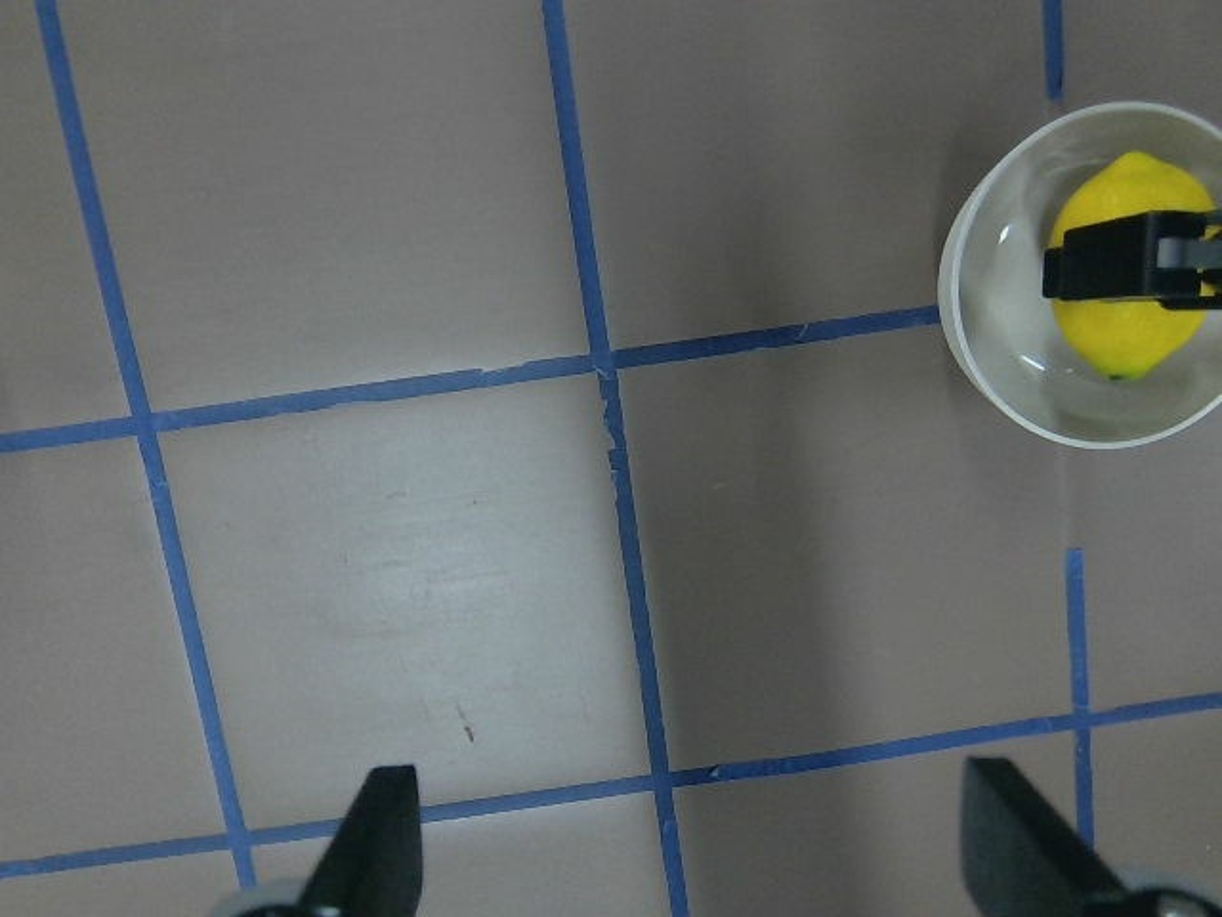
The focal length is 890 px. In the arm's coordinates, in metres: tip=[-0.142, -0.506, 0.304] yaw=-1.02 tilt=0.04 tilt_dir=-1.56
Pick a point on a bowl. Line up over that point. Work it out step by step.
Bowl: at (1007, 342)
Spot straight below the gripper: (622, 491)
Gap right in the picture ≈ 0.203 m
Gap up in the picture ≈ 0.074 m
Picture right, in the arm's axes = (cos(yaw), sin(yaw)) = (cos(-1.02), sin(-1.02)) = (0.523, -0.852)
Picture up, in the arm's axes = (-sin(yaw), cos(yaw)) = (0.852, 0.523)
Move = gap right × picture right + gap up × picture up = 0.203 × (0.523, -0.852) + 0.074 × (0.852, 0.523) = (0.169, -0.134) m
Target = tip + move = (-0.142, -0.506) + (0.169, -0.134) = (0.027, -0.640) m
Length of the move = √(0.169² + (-0.134)²) = 0.216 m
Lined up already (within 0.02 m)? 0.216 ≥ 0.02, so no
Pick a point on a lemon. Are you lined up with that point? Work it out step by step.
Lemon: at (1121, 339)
Spot straight below the gripper: (622, 491)
Gap right in the picture ≈ 0.228 m
Gap up in the picture ≈ 0.076 m
Picture right, in the arm's axes = (cos(yaw), sin(yaw)) = (cos(-1.02), sin(-1.02)) = (0.523, -0.852)
Picture up, in the arm's axes = (-sin(yaw), cos(yaw)) = (0.852, 0.523)
Move = gap right × picture right + gap up × picture up = 0.228 × (0.523, -0.852) + 0.076 × (0.852, 0.523) = (0.184, -0.155) m
Target = tip + move = (-0.142, -0.506) + (0.184, -0.155) = (0.042, -0.661) m
Length of the move = √(0.184² + (-0.155)²) = 0.241 m
Lined up (within 0.02 m)? 0.241 ≥ 0.02, so no
